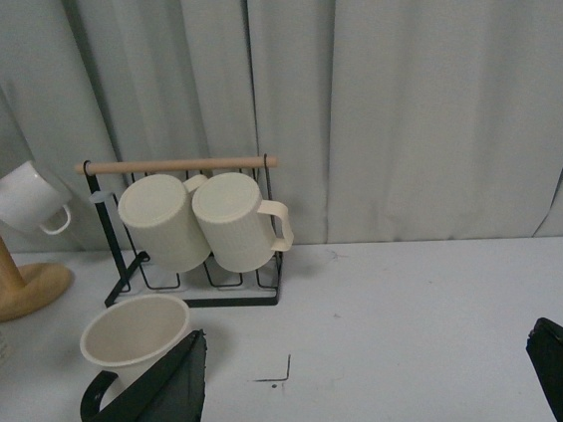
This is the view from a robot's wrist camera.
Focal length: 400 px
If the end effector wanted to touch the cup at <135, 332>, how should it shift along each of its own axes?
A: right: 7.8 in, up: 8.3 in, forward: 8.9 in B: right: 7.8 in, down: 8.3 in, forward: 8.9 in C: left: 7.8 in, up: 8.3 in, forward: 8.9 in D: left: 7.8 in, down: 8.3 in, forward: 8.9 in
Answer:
D: left: 7.8 in, down: 8.3 in, forward: 8.9 in
